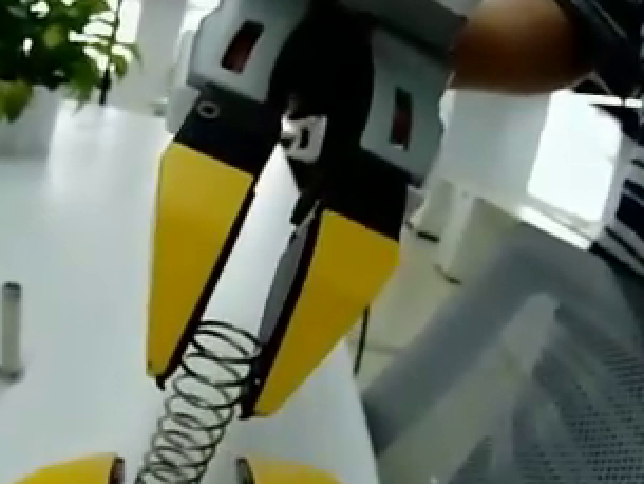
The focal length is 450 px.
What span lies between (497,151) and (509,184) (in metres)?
0.377

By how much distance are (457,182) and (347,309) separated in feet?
14.821

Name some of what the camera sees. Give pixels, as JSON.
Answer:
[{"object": "spring", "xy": [197, 415]}]

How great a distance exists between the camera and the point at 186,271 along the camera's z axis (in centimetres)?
10.9

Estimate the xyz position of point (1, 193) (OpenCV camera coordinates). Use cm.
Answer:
(-38.5, -6.4, 43.9)

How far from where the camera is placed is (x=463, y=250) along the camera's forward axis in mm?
3485

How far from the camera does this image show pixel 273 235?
23.61 inches

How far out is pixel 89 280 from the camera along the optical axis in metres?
0.327

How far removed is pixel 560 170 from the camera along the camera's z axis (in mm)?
3468

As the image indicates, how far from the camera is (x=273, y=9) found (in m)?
0.123

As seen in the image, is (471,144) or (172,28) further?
(471,144)

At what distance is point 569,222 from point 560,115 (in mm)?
972

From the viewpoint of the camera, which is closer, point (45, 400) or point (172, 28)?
point (45, 400)

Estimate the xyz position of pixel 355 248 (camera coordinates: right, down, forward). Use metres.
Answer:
(0.010, 0.002, 0.125)

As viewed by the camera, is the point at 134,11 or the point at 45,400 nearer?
the point at 45,400

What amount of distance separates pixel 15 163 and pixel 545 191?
3.893m

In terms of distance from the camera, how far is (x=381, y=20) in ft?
0.438

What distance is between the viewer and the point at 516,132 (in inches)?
153.32
